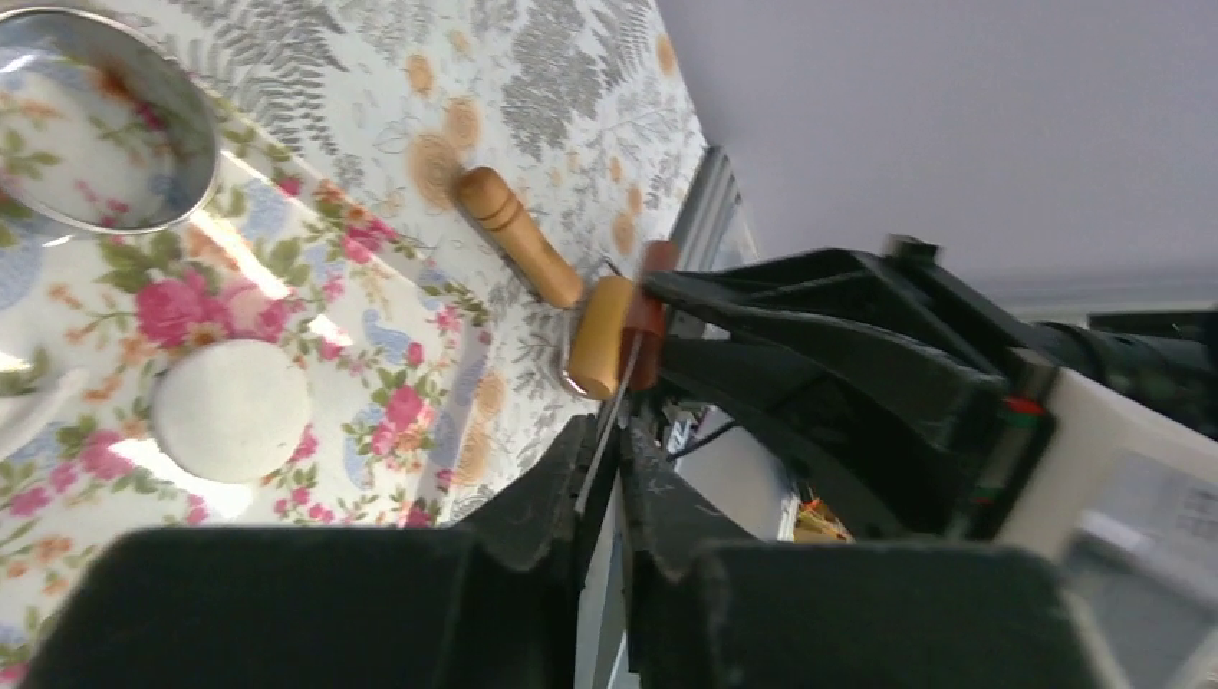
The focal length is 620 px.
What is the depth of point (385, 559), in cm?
3.4
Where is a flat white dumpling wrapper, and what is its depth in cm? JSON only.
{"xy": [230, 409], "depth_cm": 25.5}
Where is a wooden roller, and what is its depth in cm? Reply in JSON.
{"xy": [526, 253], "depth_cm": 40.4}
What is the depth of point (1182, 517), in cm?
11.5
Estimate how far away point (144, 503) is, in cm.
23.3
